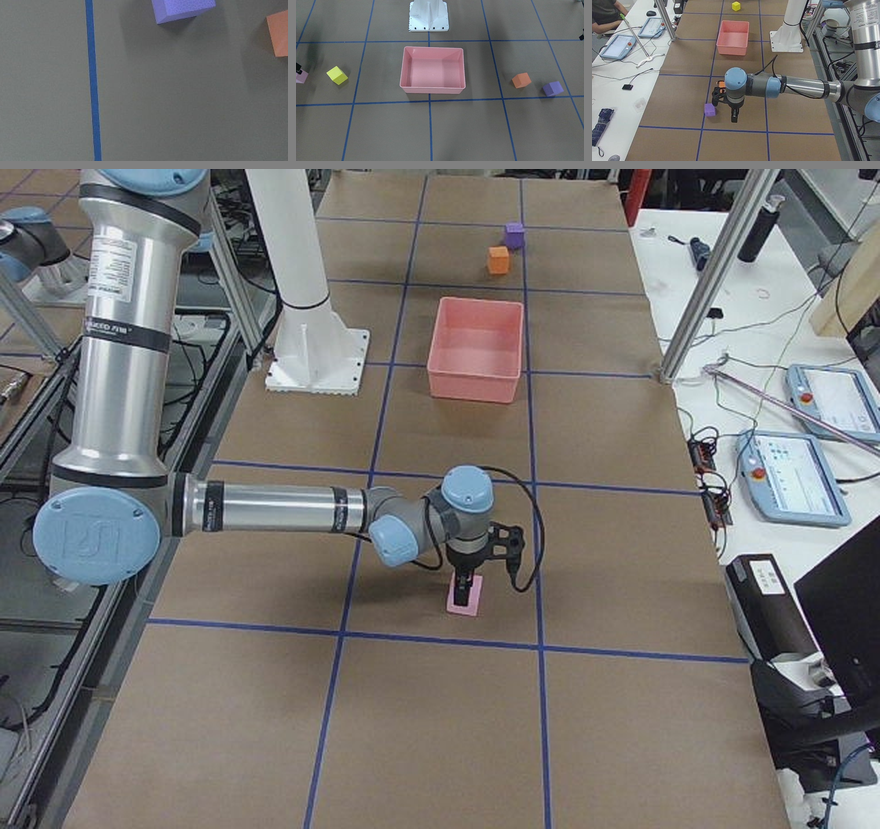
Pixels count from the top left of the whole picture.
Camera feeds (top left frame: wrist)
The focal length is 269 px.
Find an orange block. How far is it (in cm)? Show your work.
Position in the image: (283, 32)
Edges: (282, 11), (282, 56)
Span in pixels = 56 - 11 = 45 px
True span ≈ 6.3 cm
Depth = focal length × true span / span in pixels = 269 × 6.3 / 45 = 37.7 cm
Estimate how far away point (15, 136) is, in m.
0.36
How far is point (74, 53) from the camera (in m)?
0.37
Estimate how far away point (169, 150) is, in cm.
37.6
